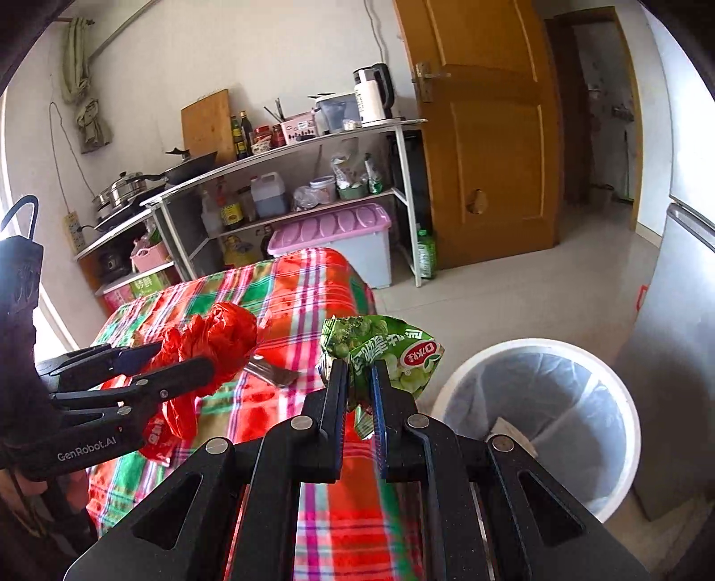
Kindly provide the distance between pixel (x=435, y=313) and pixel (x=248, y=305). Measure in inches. 32.9
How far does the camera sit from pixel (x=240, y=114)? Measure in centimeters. 105.4
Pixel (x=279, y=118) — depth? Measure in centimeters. 94.6
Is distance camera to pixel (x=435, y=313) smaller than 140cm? yes
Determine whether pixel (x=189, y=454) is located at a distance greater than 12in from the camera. no
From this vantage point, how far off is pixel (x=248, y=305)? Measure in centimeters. 38.8
